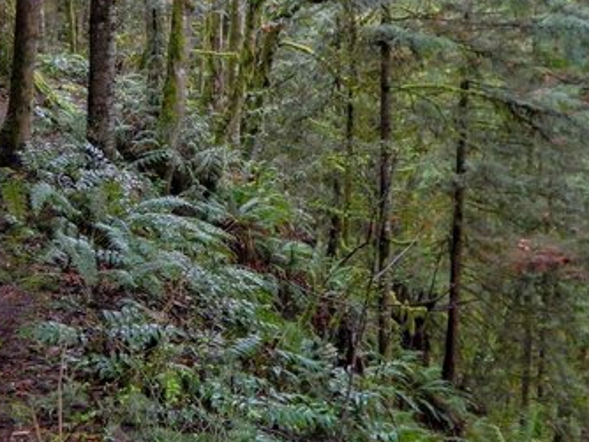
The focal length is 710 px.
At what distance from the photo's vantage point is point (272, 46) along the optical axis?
11427mm

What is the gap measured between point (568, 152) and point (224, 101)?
5.62m

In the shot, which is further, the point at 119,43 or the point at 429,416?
the point at 119,43

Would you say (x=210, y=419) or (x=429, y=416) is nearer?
(x=210, y=419)

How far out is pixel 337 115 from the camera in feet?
39.1

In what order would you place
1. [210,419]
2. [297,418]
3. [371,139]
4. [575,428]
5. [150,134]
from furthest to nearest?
[575,428] > [371,139] > [150,134] > [297,418] > [210,419]

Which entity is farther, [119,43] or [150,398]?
[119,43]

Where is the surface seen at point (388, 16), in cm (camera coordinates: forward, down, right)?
(1034, -306, 140)

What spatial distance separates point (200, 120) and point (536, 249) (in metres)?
5.48

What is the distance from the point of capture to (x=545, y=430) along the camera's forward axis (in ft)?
44.6

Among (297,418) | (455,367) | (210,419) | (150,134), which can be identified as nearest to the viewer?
(210,419)

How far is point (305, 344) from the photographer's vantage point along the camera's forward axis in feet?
22.7

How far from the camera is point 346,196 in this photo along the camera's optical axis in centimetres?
1126

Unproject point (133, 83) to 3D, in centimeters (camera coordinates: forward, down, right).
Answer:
(1332, -265, -309)

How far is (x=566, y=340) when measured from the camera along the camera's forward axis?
14932 millimetres

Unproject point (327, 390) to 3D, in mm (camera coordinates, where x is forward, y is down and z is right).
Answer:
(6116, 1373, 265)

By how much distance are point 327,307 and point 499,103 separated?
429 centimetres

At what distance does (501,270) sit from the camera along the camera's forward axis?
39.3 feet

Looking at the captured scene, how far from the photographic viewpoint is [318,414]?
5.30 meters

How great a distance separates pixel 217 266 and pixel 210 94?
674cm

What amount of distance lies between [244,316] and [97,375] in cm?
183

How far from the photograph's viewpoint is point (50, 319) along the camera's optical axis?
18.4 ft

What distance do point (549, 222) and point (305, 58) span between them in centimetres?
505
